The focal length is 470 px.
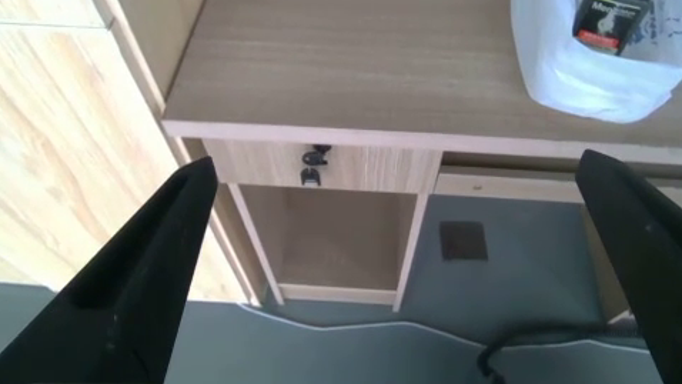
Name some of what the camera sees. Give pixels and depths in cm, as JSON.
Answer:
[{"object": "pump bottle", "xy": [611, 3], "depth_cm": 49.7}]

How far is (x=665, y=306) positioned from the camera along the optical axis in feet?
0.302

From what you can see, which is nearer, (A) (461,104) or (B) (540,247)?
(A) (461,104)

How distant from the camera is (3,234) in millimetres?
852

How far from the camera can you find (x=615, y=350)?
1095mm

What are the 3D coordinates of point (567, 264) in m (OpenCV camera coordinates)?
(0.579, 0.187, 1.206)

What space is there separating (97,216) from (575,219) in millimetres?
1145

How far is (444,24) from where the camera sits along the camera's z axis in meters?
0.613

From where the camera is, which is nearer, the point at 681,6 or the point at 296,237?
the point at 681,6

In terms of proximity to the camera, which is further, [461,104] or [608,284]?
[608,284]

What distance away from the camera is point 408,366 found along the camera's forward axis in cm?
108.2

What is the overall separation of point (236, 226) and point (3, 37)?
46.9cm

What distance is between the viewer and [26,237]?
0.857 m

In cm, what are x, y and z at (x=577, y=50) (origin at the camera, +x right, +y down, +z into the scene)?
(22.3, -13.3, 44.3)

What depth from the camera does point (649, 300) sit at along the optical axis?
98mm

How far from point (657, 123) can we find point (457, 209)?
0.777m

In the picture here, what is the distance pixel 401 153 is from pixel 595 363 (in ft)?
2.776

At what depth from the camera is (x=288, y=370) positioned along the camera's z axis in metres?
1.081
